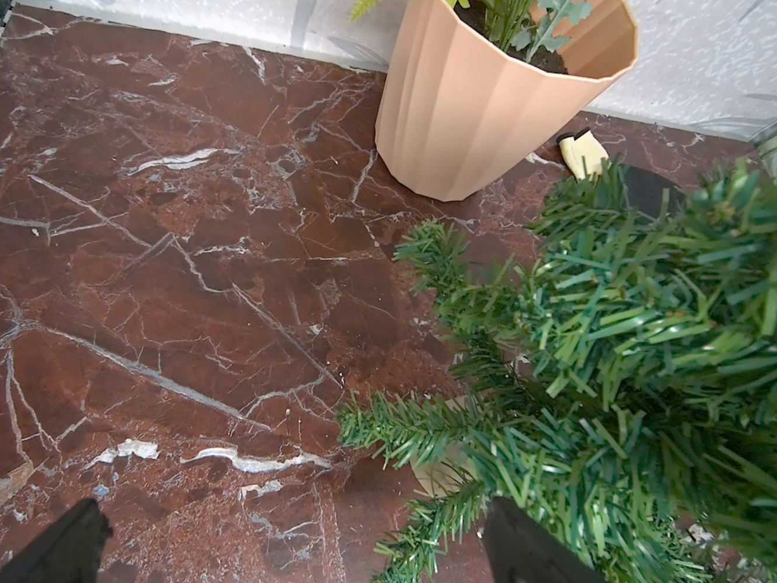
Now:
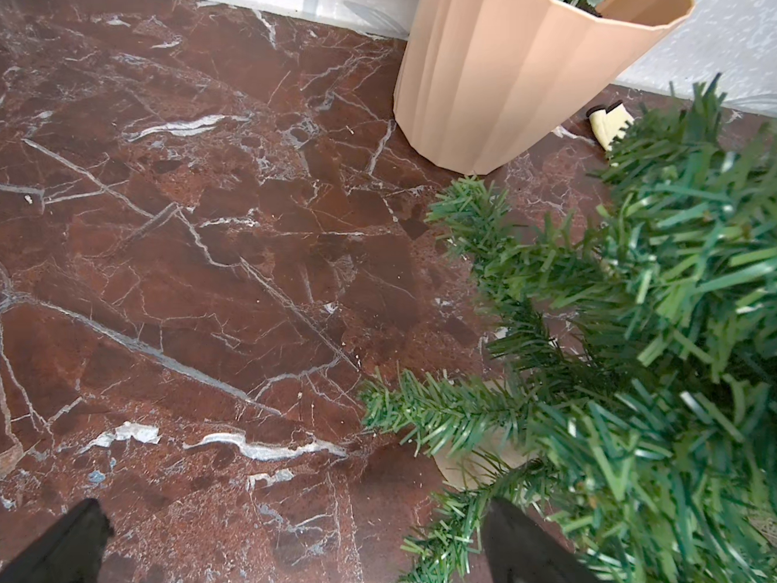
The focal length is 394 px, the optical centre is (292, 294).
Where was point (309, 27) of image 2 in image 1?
[296, 63]
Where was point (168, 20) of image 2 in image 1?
[163, 59]
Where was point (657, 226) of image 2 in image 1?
[557, 287]
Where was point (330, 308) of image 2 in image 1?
[315, 329]
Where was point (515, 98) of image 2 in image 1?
[481, 138]
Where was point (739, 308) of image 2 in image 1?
[623, 351]
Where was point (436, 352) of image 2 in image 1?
[414, 369]
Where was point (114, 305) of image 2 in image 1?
[115, 331]
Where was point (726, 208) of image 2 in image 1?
[608, 273]
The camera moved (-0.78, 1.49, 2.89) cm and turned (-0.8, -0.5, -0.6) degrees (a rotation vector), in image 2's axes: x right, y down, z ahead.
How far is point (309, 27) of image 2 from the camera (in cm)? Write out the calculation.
Same point in image 1: (296, 63)
Lens distortion: small, but non-square pixels can throw off triangulation
Depth by eye ≈ 48.6 cm
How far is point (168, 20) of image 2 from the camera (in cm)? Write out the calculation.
Same point in image 1: (163, 59)
Lens distortion: small, but non-square pixels can throw off triangulation
Depth by eye ≈ 45.0 cm
